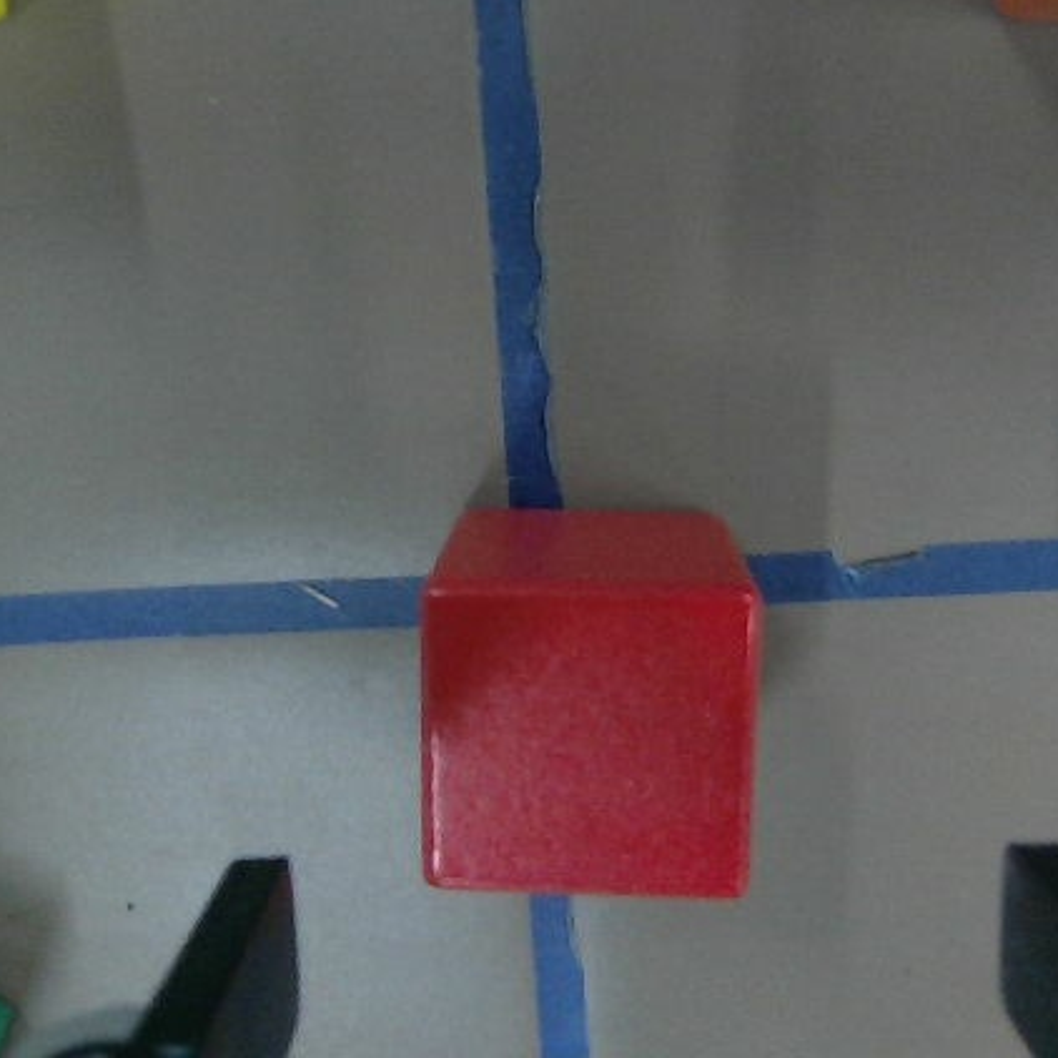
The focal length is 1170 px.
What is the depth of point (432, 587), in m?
0.168
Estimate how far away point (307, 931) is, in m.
0.234
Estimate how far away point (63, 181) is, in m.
0.208
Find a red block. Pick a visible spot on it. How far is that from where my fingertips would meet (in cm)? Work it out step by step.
Where the fingertips would meet: pixel (640, 879), depth ≈ 16.0 cm
Red block: pixel (590, 638), depth ≈ 16.6 cm
Ahead = object depth - fingertip depth = 16.6 - 16.0 = 0.6 cm
Right of the fingertips ≈ -0.7 cm
Down from the fingertips ≈ -3.2 cm
Straight-line distance = √(ahead² + right² + down²) = √(0.6² + (-0.7)² + (-3.2)²) = 3.3 cm
